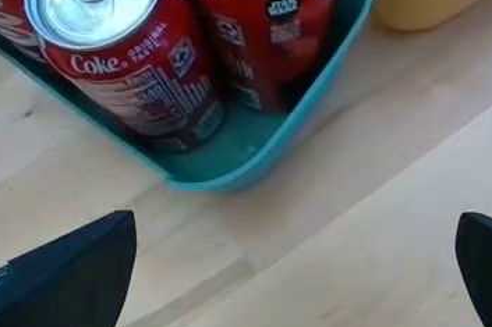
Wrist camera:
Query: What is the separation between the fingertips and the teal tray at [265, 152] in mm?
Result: roughly 79 mm
